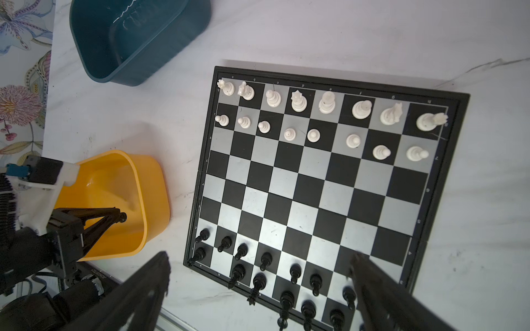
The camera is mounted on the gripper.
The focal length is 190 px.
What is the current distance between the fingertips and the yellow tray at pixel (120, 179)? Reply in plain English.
The yellow tray sits 41cm from the gripper's fingertips.
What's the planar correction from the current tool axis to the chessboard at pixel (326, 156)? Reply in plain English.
The sideways and vertical offset from the gripper's axis to the chessboard at pixel (326, 156) is 9cm right and 2cm down.
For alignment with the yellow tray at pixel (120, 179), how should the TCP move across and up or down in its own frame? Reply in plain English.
The sideways and vertical offset from the gripper's axis to the yellow tray at pixel (120, 179) is 28cm left and 13cm down.
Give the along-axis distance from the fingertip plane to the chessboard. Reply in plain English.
The fingertips would draw even with the chessboard after a forward move of 15cm.
